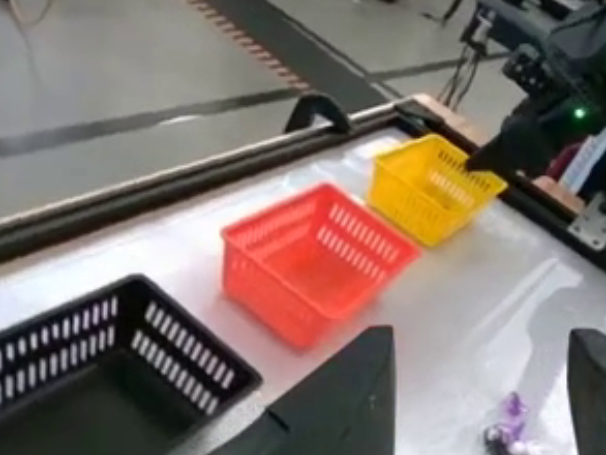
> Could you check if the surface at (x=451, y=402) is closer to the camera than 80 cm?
yes
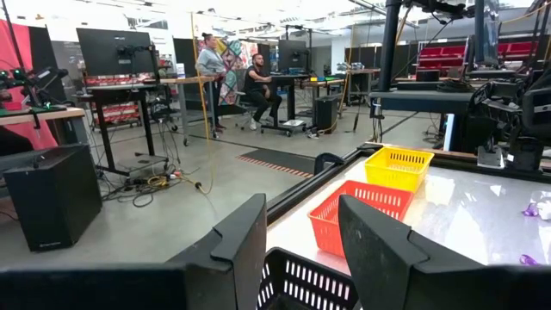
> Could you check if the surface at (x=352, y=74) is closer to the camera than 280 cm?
no
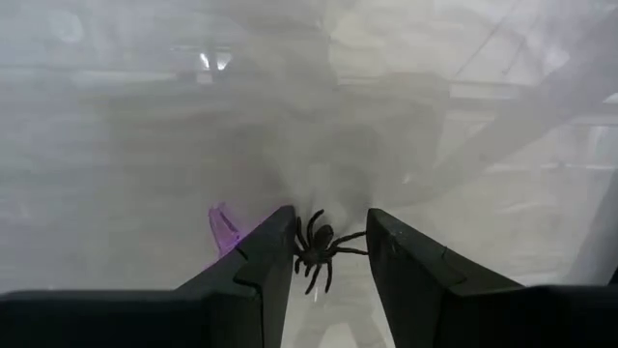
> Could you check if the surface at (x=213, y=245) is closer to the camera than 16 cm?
yes
